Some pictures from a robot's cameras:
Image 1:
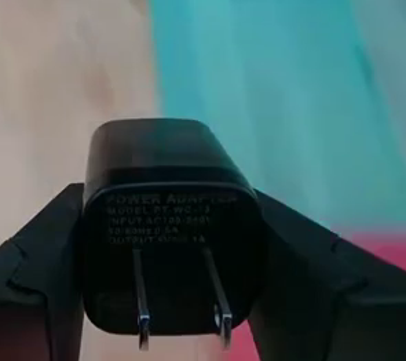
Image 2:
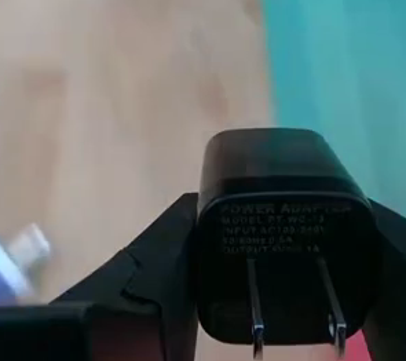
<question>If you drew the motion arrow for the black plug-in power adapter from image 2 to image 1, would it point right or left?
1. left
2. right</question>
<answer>1. left</answer>
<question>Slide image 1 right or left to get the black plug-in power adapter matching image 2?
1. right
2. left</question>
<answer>1. right</answer>
